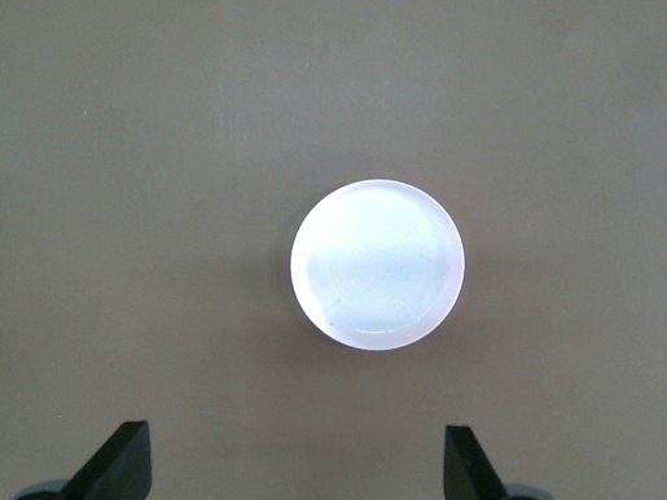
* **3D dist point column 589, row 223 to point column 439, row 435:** 29.4 centimetres
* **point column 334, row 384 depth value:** 57.4 centimetres
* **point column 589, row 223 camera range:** 54.7 centimetres
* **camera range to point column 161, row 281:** 55.8 centimetres
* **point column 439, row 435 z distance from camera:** 58.2 centimetres
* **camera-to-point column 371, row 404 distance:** 57.7 centimetres
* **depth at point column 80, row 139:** 53.7 centimetres
